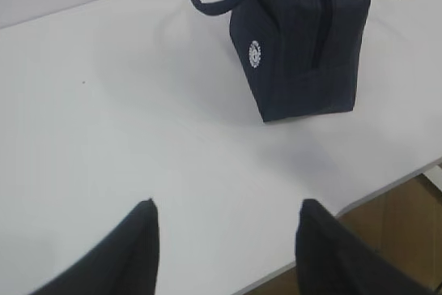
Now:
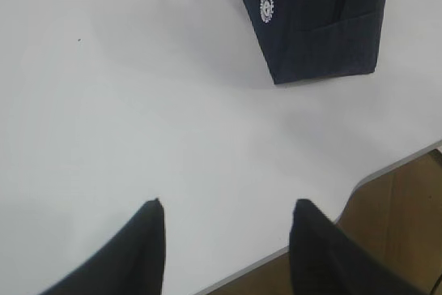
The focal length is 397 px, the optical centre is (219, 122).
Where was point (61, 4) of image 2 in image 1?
[68, 51]
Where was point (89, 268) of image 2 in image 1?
on the gripper
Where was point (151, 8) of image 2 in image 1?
[151, 54]
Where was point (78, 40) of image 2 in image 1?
[85, 84]
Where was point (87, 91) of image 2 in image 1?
[94, 131]
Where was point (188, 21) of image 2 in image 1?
[184, 65]
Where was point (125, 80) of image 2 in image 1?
[129, 121]
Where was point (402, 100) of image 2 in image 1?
[378, 135]
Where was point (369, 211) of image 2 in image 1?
[361, 237]
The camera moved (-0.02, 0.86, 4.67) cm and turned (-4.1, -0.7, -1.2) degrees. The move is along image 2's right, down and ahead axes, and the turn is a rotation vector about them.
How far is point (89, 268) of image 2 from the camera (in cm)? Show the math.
In image 1: it moves with the camera, so can't triangulate
Estimated depth: about 8.1 cm
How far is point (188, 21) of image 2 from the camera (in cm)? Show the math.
In image 1: (184, 65)
Lens distortion: small
With the camera's turn undone = (184, 65) rotated by (4.1, 0.7, 1.2) degrees = (190, 35)
Parallax in y = 35 - 21 = 14 px
Pixels from centre = 35 - 122 = -87 px
Depth = (focal length * move down - pixels from centre * move ahead) / parallax = (397 * 0.86 - (-87) * 4.67) / 14 = (341.42 - (-406.29)) / 14 = 747.71 / 14 = 53.4 cm
